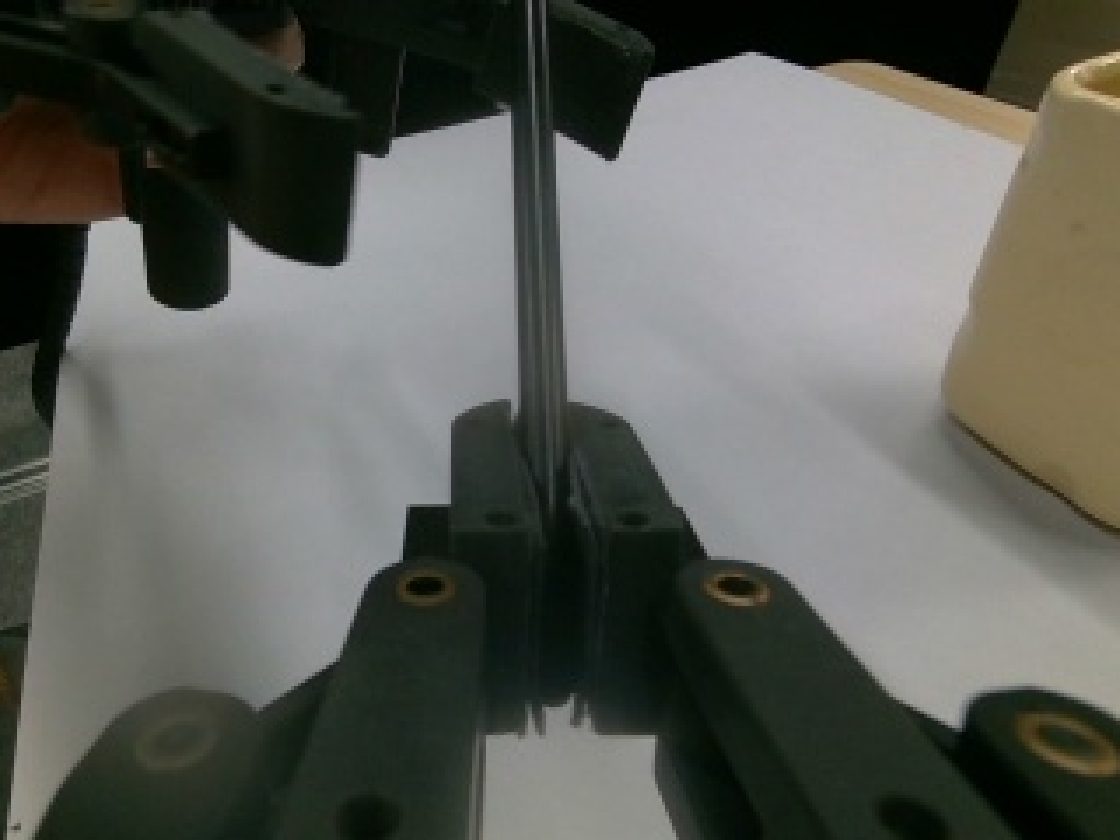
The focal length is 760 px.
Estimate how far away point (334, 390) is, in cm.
30.7
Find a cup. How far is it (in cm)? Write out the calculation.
Position in the image: (1079, 358)
Edge pixels: (1076, 64), (1076, 505)
Size in pixels = 505 - 64 = 441 px
Actual size ≈ 11.8 cm
Distance from the camera = focal length · actual size / size in pixels = 760 · 11.8 / 441 = 20.3 cm
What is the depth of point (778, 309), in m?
0.31
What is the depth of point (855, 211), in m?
0.37
